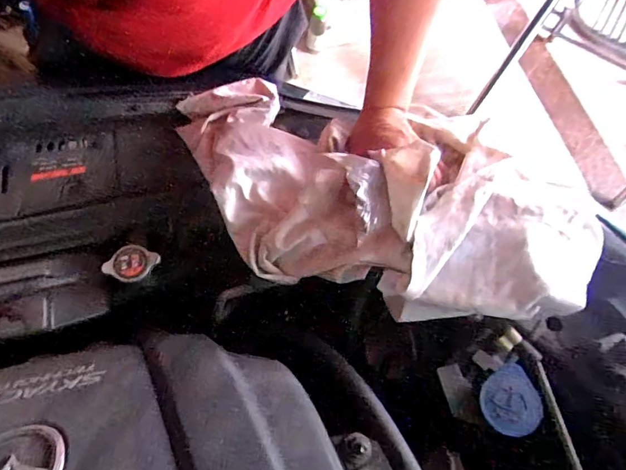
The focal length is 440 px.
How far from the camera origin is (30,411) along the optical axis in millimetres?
379

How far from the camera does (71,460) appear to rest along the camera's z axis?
35.3cm

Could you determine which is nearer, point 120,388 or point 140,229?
point 120,388

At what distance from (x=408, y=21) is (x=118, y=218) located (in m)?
0.41

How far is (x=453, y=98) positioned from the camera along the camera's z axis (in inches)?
68.35

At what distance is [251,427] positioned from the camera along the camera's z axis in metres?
0.38

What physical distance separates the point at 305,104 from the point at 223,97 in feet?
0.39

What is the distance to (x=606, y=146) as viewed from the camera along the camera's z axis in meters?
1.48

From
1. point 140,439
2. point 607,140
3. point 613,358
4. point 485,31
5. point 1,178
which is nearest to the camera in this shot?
point 140,439

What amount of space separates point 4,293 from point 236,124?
330 millimetres

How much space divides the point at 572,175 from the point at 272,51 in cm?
122.4

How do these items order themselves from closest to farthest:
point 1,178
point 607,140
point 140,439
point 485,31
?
1. point 140,439
2. point 1,178
3. point 607,140
4. point 485,31

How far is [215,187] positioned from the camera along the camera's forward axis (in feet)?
1.60

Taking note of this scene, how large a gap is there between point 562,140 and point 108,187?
149.4 centimetres

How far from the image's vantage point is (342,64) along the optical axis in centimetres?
162.4

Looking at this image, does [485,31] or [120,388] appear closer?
[120,388]

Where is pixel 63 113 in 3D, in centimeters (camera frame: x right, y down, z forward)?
(-33.7, -16.4, 56.8)

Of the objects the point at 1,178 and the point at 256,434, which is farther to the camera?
the point at 1,178

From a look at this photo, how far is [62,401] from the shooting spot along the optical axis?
386 mm

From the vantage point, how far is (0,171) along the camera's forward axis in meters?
0.53

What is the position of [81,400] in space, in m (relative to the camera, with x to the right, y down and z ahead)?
(-0.209, 0.149, 0.386)

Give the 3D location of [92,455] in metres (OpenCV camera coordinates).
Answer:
(-0.183, 0.183, 0.357)

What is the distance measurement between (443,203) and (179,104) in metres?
0.36
